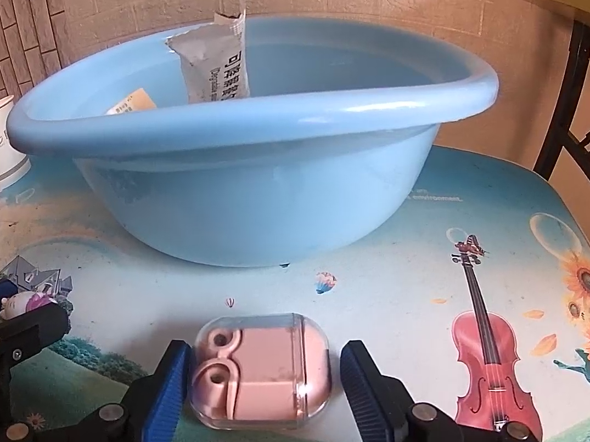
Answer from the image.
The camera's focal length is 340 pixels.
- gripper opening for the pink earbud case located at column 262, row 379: 47 mm
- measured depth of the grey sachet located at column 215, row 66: 120 mm
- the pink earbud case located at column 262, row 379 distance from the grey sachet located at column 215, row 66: 120 mm
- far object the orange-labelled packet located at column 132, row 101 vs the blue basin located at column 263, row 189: the orange-labelled packet
